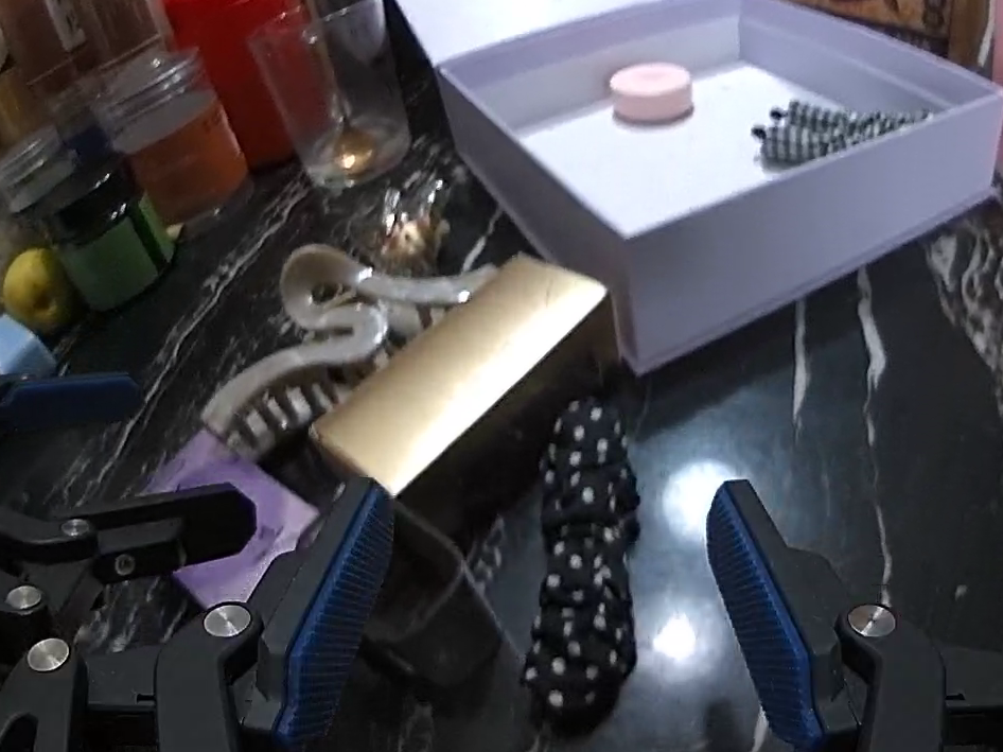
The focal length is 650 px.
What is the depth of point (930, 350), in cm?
21.8
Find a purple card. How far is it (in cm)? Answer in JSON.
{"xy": [274, 521], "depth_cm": 19.2}
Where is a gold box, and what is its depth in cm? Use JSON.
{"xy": [469, 379], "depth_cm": 19.6}
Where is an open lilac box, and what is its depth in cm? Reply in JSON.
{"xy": [776, 251], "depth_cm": 23.2}
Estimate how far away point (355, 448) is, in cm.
18.2
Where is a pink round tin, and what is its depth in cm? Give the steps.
Location: (651, 92)
Opposite edges: (610, 95), (693, 92)
Size in pixels = sqrt((693 - 610)^2 + (95 - 92)^2) = 83 px
Actual size: about 5.0 cm
Depth = focal length * actual size / size in pixels = 650 * 5.0 / 83 = 39.2 cm
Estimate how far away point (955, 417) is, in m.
0.194
